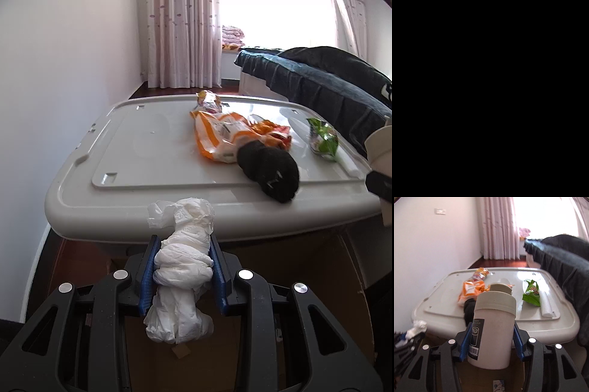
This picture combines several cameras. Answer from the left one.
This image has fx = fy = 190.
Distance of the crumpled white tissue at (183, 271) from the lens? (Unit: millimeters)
81 millimeters
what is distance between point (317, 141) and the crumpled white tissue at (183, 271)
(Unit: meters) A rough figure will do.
0.34 meters
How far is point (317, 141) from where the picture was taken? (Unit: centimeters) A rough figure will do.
28 centimeters
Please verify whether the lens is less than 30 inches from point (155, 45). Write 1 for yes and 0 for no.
0
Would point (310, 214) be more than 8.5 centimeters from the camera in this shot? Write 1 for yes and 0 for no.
1
